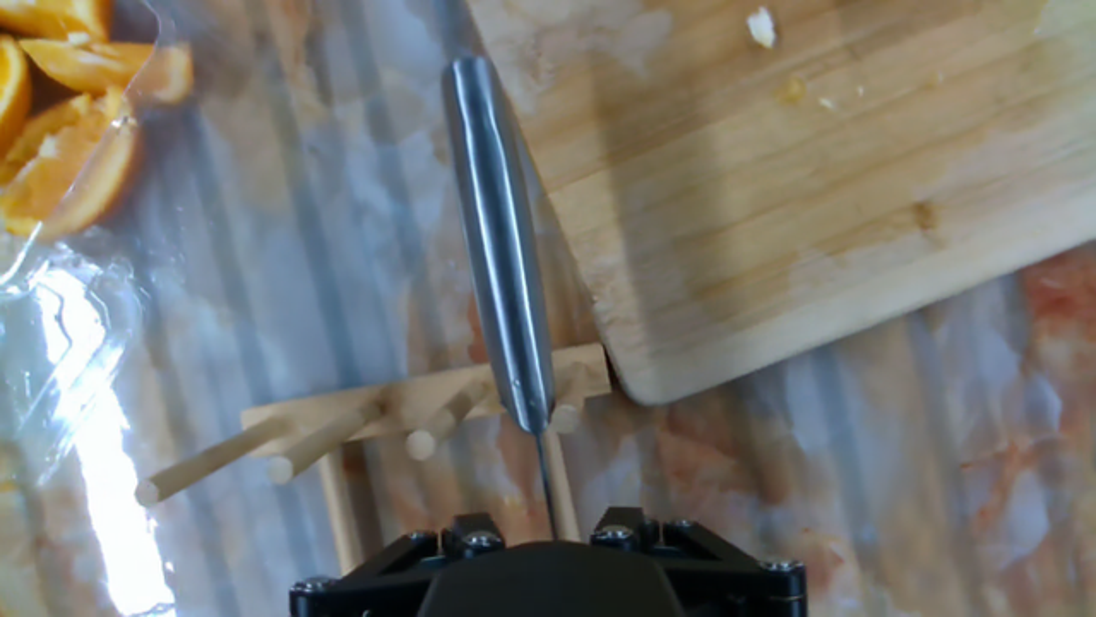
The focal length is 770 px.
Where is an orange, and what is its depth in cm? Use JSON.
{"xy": [71, 161], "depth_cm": 31.5}
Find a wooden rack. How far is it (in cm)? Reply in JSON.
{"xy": [298, 419], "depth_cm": 33.0}
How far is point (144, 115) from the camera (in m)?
0.326
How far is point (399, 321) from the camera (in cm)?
33.6
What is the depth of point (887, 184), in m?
0.301
